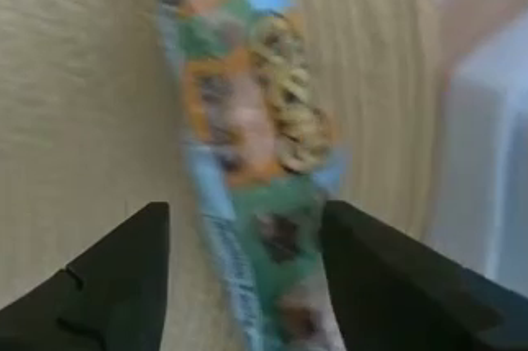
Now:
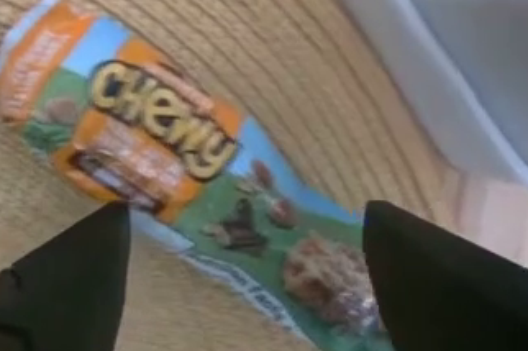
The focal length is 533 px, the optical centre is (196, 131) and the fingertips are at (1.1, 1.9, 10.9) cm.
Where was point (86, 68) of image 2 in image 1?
[257, 5]
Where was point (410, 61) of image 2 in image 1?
[471, 169]
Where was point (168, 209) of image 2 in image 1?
[241, 174]
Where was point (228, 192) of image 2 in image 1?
[300, 194]
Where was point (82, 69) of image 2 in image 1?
[254, 4]
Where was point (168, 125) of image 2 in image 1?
[288, 103]
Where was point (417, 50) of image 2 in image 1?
[486, 164]
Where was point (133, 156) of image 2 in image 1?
[246, 110]
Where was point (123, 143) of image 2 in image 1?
[246, 93]
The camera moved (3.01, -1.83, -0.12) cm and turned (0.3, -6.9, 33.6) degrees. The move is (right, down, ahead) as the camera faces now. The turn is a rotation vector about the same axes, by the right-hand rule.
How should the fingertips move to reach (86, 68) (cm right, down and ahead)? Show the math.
Same point in image 1: (257, 5)
Lens distortion: small
Without the rotation = (257, 5) rotated by (-0.3, 6.9, -33.6) degrees = (239, -25)
Disparity in x = 239 - 86 = 153 px
Pixels from centre = 239 - 196 = 43 px
Depth = (focal length · move right - pixels from centre · move ahead) / disparity = (533 · 3.01 - 43 · (-0.12)) / 153 = (1604.33 - (-5.16)) / 153 = 1609.49 / 153 = 10.5 cm
Right of the camera = (x - centre x) · depth / focal length = (86 - 196) · 10.5 / 533 = -2.2 cm
Down from the camera = (y - centre y) · depth / focal length = (68 - 131) · 10.5 / 533 = -1.2 cm
Offset = (right, down, depth) - fingertips = (-2.2, -1.2, 10.5) - (1.1, 1.9, 10.9) = (-3.3, -3.1, -0.4) cm
Between the fingers? no
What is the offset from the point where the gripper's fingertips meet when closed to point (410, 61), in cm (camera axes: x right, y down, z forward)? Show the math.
Same point in image 1: (471, 169)
Lens distortion: small
Without the rotation = (471, 169) rotated by (-0.3, 6.9, -33.6) degrees = (528, -15)
Disparity in x = 528 - 410 = 118 px
Pixels from centre = 528 - 196 = 332 px
Depth = (focal length · move right - pixels from centre · move ahead) / disparity = (533 · 3.01 - 332 · (-0.12)) / 118 = (1604.33 - (-39.84)) / 118 = 1644.17 / 118 = 13.9 cm
Right of the camera = (x - centre x) · depth / focal length = (410 - 196) · 13.9 / 533 = 5.6 cm
Down from the camera = (y - centre y) · depth / focal length = (61 - 131) · 13.9 / 533 = -1.8 cm
Offset = (right, down, depth) - fingertips = (5.6, -1.8, 13.9) - (1.1, 1.9, 10.9) = (4.5, -3.7, 3.0) cm
Between the fingers? no
